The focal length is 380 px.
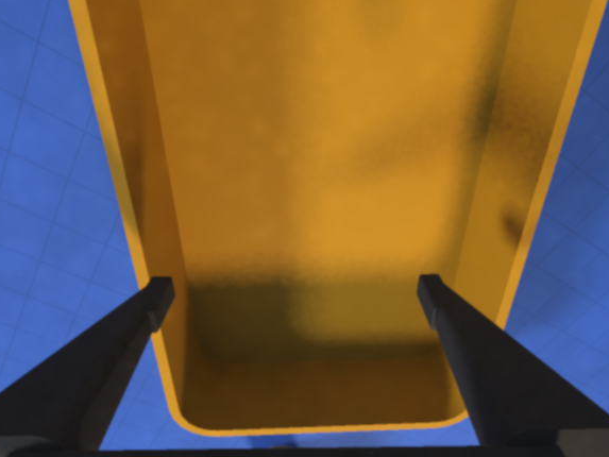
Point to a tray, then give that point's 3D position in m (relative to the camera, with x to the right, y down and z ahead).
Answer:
[328, 172], at (0.012, -0.027, 0.182)

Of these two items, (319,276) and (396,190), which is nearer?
(396,190)

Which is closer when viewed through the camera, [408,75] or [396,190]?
[408,75]

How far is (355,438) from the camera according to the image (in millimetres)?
281

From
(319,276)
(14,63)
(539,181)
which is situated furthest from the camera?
(319,276)

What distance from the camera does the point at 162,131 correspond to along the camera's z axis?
171 millimetres

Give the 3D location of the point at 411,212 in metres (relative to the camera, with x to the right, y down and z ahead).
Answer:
(0.055, -0.008, 0.193)

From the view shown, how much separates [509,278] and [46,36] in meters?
0.214

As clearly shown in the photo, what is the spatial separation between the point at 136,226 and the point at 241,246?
64 millimetres

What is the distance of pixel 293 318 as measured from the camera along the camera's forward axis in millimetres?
223

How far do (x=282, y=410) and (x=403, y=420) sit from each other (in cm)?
6.5

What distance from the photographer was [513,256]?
0.155 m

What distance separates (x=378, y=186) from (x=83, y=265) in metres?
0.160

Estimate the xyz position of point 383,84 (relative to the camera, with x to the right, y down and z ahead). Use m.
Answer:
(0.034, -0.062, 0.164)

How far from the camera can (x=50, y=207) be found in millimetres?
190

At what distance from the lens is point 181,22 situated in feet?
0.498

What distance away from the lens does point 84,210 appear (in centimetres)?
19.1

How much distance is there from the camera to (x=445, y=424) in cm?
20.3
